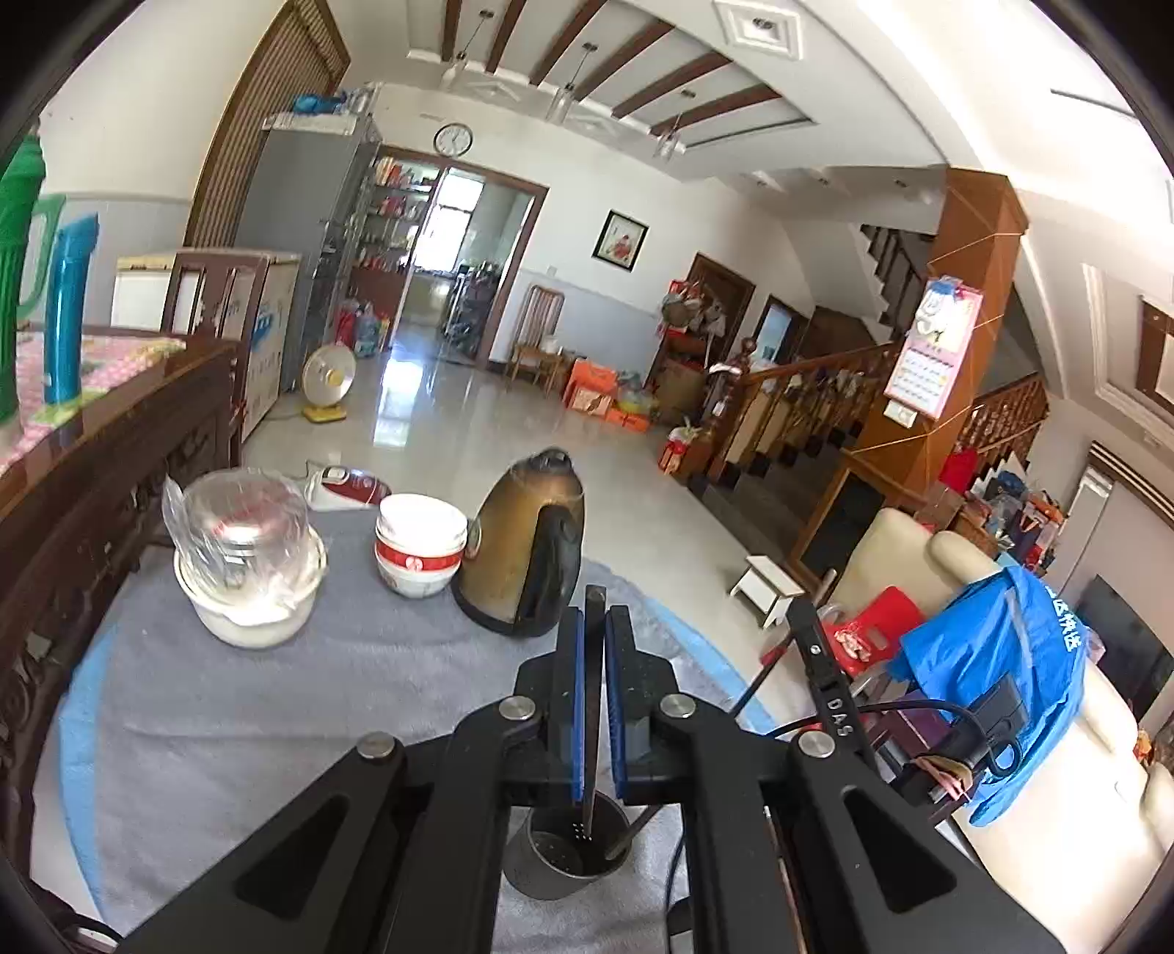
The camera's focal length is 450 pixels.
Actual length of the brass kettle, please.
9.6 inches
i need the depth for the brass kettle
21.1 inches
